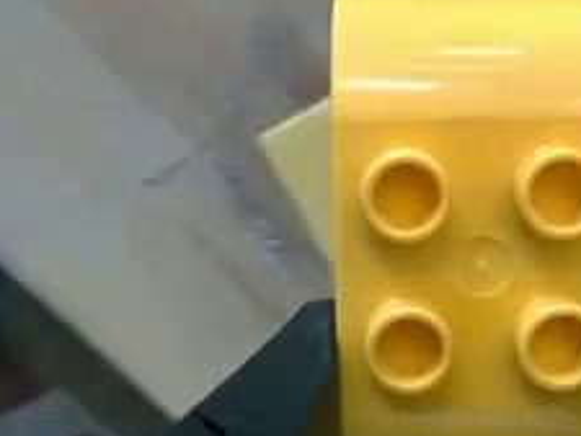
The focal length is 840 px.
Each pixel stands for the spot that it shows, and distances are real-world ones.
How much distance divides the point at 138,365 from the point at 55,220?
0.142 ft

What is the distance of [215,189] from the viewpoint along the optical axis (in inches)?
7.85

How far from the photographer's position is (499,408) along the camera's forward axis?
9.2cm

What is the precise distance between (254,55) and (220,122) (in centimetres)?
1.8

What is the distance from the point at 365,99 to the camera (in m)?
0.09

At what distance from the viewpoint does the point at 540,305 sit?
0.09 m

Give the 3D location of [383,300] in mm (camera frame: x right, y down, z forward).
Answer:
(10, 9, 92)

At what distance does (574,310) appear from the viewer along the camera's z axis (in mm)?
87

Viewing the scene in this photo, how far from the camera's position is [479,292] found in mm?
90

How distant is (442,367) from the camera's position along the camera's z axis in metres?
0.09

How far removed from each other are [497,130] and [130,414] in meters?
0.18

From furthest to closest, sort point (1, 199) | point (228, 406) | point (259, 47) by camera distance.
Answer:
point (1, 199)
point (259, 47)
point (228, 406)

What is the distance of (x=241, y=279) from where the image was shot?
20.6 centimetres

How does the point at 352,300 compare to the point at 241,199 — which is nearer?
the point at 352,300

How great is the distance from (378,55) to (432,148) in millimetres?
12

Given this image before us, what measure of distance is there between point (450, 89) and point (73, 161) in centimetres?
14.3

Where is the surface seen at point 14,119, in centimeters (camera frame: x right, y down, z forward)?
(-6.6, -2.4, 21.7)

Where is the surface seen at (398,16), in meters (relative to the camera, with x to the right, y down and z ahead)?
(0.012, -0.023, 0.094)

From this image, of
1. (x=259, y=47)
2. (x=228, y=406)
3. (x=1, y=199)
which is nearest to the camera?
(x=228, y=406)

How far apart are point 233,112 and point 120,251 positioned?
52 millimetres

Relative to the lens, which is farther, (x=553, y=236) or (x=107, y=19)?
(x=107, y=19)

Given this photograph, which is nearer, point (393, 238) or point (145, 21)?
point (393, 238)

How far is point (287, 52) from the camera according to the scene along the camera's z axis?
0.586 feet
